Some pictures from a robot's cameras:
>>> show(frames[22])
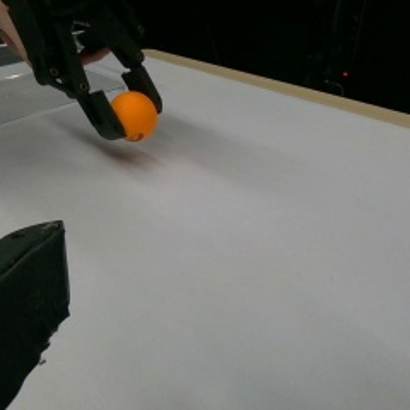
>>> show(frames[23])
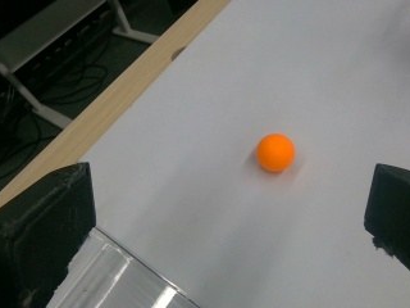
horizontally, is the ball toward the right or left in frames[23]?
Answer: right
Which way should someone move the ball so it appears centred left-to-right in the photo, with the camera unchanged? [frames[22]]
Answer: right
